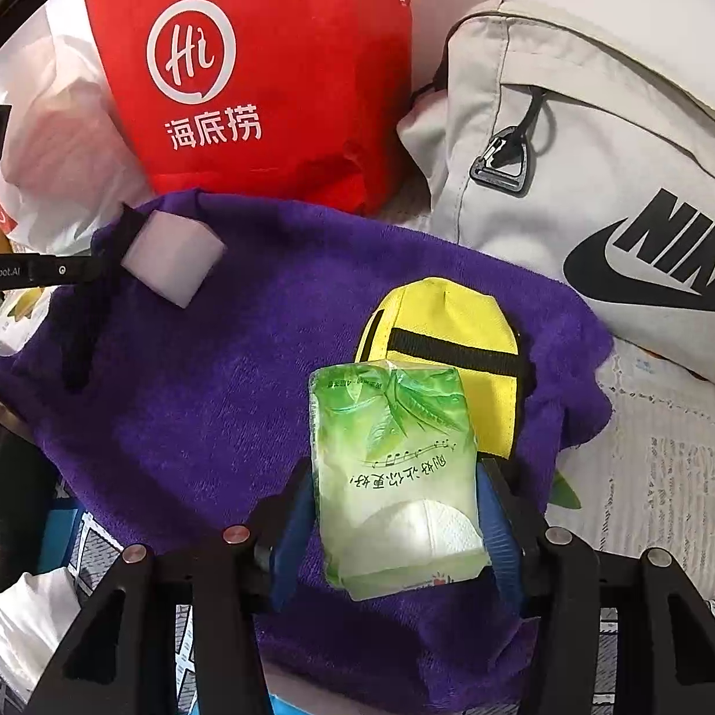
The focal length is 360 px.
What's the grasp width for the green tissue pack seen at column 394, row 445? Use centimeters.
5.1 centimeters.
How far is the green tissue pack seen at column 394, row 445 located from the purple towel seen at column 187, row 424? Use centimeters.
12.4 centimeters.
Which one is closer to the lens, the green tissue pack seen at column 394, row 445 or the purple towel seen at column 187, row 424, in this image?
The green tissue pack.
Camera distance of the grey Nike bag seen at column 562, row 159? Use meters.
0.141 meters.
